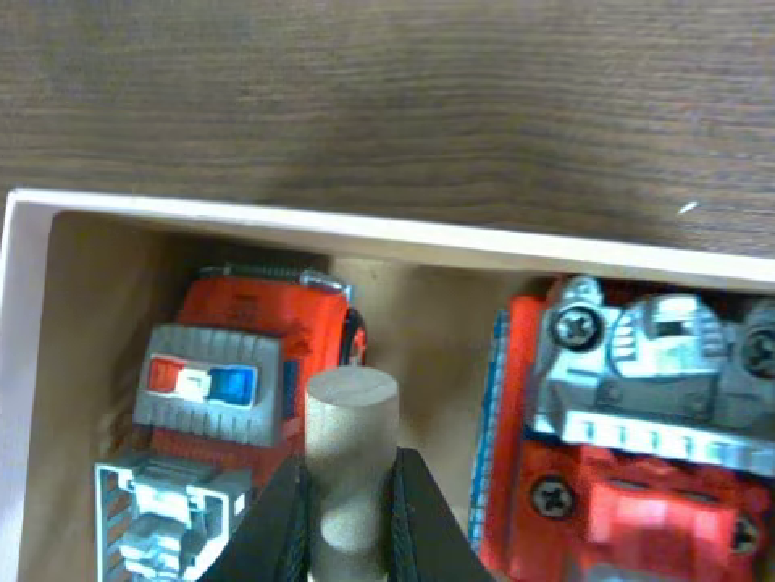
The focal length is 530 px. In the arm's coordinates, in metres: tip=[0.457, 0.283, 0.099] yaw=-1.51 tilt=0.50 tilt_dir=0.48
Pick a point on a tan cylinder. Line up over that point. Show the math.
Tan cylinder: at (351, 393)
Going straight down, the gripper lands at: (333, 481)
Error right in the image ≈ 0.005 m
Error up in the image ≈ 0.018 m
Image right, in the arm's axes = (cos(yaw), sin(yaw)) = (cos(-1.51), sin(-1.51)) = (0.061, -0.998)
Image up, in the arm's axes = (-sin(yaw), cos(yaw)) = (0.998, 0.061)
Move = error right × image right + error up × image up = 0.005 × (0.061, -0.998) + 0.018 × (0.998, 0.061) = (0.018, -0.004) m
New position = tip + move = (0.457, 0.283) + (0.018, -0.004) = (0.475, 0.279) m
Distance to move = √(0.018² + (-0.004)²) = 0.018 m
Lined up to begin with (within 0.02 m)? 0.018 < 0.02, so yes
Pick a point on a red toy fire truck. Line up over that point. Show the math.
Red toy fire truck: at (635, 413)
Going straight down, the gripper lands at: (333, 481)
Error right in the image ≈ 0.065 m
Error up in the image ≈ 0.007 m
Image right, in the arm's axes = (cos(yaw), sin(yaw)) = (cos(-1.51), sin(-1.51)) = (0.061, -0.998)
Image up, in the arm's axes = (-sin(yaw), cos(yaw)) = (0.998, 0.061)
Move = error right × image right + error up × image up = 0.065 × (0.061, -0.998) + 0.007 × (0.998, 0.061) = (0.011, -0.064) m
New position = tip + move = (0.457, 0.283) + (0.011, -0.064) = (0.468, 0.219) m
Distance to move = √(0.011² + (-0.064)²) = 0.065 m
Lined up to begin with (within 0.02 m)? 0.065 ≥ 0.02, so no
